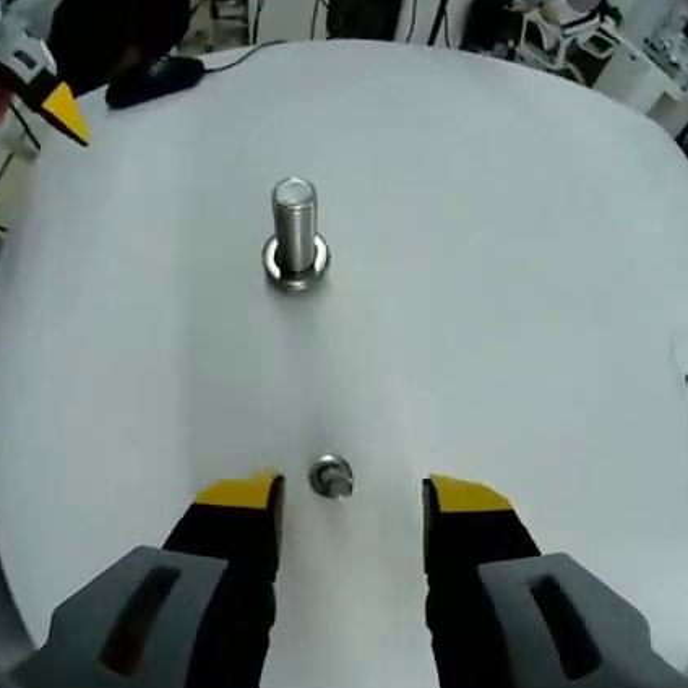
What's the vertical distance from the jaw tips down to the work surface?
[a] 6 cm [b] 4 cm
b
